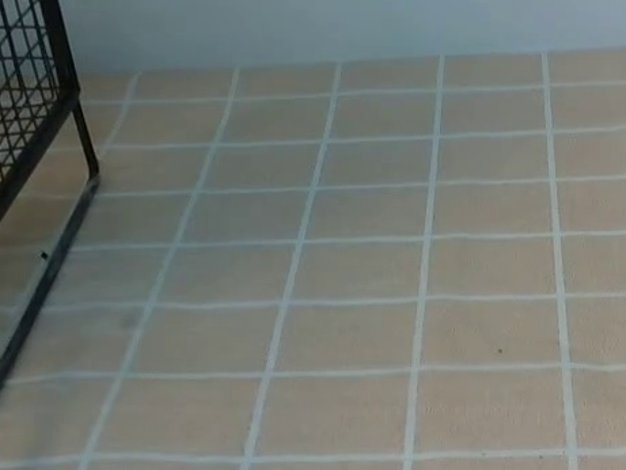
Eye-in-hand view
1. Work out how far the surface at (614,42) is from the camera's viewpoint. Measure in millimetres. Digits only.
572
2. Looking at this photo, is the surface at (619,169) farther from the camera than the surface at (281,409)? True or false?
True.
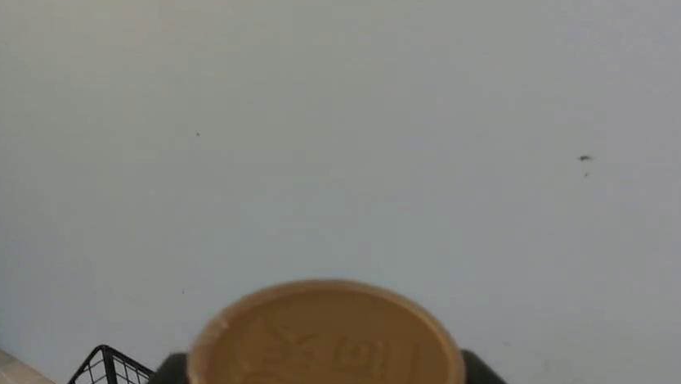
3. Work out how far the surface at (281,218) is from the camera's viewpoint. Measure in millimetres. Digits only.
484
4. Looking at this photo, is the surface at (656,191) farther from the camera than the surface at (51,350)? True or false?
False.
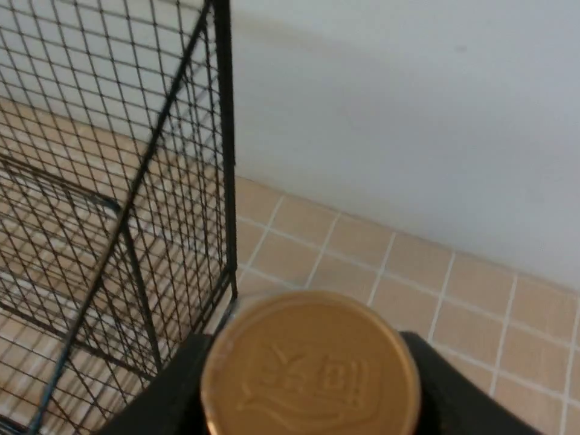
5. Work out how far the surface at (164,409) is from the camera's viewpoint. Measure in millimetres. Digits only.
82
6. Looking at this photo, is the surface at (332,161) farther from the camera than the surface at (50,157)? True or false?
False.
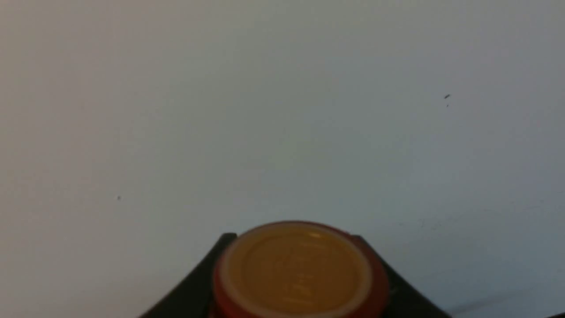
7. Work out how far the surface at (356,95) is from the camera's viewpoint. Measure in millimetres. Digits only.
297
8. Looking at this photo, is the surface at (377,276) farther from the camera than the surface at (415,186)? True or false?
False.
